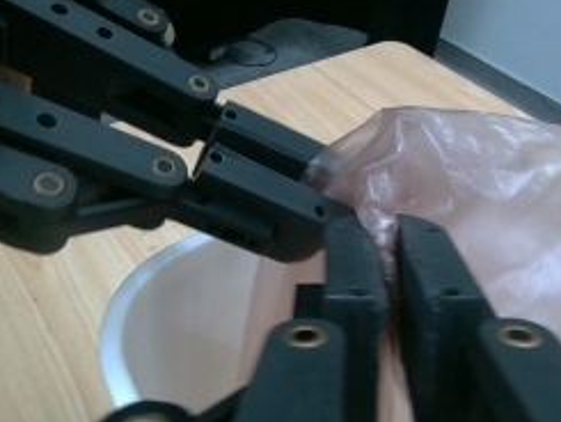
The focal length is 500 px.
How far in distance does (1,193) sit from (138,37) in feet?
0.184

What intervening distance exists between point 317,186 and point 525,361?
0.238ft

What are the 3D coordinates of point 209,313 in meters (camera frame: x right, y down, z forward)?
(-0.026, 0.038, 0.186)

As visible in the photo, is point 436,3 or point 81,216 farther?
point 436,3

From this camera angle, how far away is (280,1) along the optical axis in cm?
173.0

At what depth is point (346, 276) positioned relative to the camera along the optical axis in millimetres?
81

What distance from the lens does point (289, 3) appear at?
1750mm

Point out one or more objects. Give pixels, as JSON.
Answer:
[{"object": "bag", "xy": [541, 200]}]

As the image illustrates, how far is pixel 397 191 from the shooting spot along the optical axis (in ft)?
0.376

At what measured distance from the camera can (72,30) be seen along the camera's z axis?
4.64 inches

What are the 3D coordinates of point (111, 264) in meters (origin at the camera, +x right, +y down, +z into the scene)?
(-0.117, 0.038, 0.361)

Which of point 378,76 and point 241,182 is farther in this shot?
point 378,76

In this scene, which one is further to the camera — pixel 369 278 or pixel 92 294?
pixel 92 294

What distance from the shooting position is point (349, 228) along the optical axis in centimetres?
10.3

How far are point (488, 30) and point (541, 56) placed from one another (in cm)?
20.5

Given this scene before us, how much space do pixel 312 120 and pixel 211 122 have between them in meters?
0.368

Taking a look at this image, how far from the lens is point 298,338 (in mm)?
67

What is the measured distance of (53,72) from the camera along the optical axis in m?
0.125
